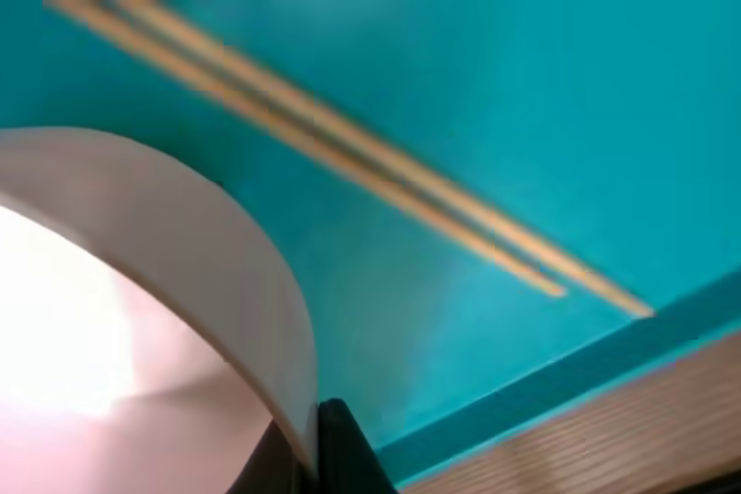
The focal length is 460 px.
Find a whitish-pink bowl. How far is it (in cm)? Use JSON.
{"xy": [74, 312], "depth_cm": 13.4}
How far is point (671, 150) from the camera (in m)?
0.17
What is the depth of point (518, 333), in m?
0.20
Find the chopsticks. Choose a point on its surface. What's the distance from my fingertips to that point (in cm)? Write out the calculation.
Where the fingertips would meet: pixel (311, 419), depth ≈ 9.5 cm
Chopsticks: pixel (355, 149), depth ≈ 16.5 cm
Forward = object depth − fingertip depth = 16.5 − 9.5 = 7.0 cm
Right of the fingertips ≈ 1.5 cm
Down from the fingertips ≈ -7.2 cm
Straight-line distance = √(forward² + right² + down²) = √(7.0² + 1.5² + (-7.2)²) = 10.2 cm
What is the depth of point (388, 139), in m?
0.17
